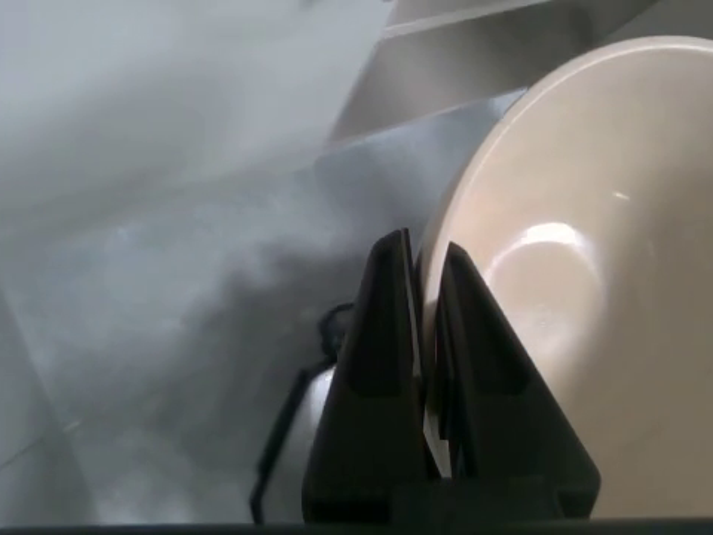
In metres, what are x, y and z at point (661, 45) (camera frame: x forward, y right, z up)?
(0.111, 0.074, 0.054)

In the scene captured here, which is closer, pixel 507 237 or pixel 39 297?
pixel 507 237

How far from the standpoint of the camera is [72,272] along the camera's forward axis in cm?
66.4

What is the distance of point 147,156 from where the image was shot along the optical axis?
367 millimetres

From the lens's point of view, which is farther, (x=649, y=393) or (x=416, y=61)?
(x=416, y=61)

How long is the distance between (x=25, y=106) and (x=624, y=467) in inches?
11.60

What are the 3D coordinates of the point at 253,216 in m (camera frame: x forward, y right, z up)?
(0.723, -0.151, 0.075)

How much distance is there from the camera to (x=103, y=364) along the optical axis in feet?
2.216

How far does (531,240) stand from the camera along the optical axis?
6.33 inches

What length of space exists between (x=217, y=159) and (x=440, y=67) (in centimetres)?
37.8

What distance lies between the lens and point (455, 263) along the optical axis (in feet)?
0.319

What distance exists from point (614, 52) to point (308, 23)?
18.5cm

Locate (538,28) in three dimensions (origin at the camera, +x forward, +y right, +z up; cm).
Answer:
(69.9, 27.0, 35.4)

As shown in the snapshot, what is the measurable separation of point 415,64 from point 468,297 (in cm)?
63.8

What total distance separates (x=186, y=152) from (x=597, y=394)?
346 mm

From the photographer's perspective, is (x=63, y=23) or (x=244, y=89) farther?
(x=244, y=89)

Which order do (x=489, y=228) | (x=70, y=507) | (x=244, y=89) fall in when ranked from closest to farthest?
(x=489, y=228), (x=244, y=89), (x=70, y=507)

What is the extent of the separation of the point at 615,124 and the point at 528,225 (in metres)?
0.040

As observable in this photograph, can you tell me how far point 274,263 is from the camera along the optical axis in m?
0.731

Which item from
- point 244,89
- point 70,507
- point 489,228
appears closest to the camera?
point 489,228

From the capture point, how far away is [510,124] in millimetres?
106

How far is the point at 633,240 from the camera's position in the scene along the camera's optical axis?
0.523 feet

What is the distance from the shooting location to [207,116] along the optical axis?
0.334m
